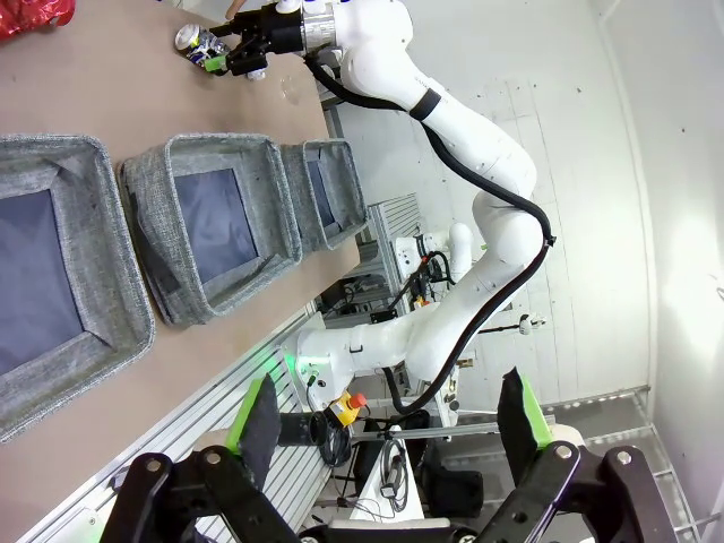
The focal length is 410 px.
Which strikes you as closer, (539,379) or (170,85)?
(170,85)

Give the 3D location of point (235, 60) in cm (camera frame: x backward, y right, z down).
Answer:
(-57.5, -20.9, -34.9)

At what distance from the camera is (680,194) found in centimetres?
223.8

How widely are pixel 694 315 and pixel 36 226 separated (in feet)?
11.104

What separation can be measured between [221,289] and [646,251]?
12.091 ft

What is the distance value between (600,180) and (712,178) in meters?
1.348

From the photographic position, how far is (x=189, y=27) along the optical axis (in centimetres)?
52.9

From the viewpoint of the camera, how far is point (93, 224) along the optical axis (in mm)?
368

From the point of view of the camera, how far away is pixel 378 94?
0.600 m

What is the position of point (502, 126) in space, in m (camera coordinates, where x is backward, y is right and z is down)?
(-3.255, 1.182, -1.308)

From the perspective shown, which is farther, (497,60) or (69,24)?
(497,60)

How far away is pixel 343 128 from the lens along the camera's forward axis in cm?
368.0

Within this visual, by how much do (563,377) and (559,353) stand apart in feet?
0.928

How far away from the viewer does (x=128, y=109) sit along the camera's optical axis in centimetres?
44.9

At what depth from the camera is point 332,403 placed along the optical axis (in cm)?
106.4

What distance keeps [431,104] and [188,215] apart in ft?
1.294

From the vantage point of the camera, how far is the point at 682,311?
2493 millimetres

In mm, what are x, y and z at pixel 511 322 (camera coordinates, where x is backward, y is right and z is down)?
(-3586, 1334, 413)

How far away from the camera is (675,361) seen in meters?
2.686

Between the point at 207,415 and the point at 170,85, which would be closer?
the point at 170,85

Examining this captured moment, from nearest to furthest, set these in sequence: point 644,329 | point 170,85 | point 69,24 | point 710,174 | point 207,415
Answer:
1. point 69,24
2. point 170,85
3. point 207,415
4. point 710,174
5. point 644,329

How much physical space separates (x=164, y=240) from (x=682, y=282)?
3304mm

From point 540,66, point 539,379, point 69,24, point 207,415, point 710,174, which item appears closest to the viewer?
point 69,24
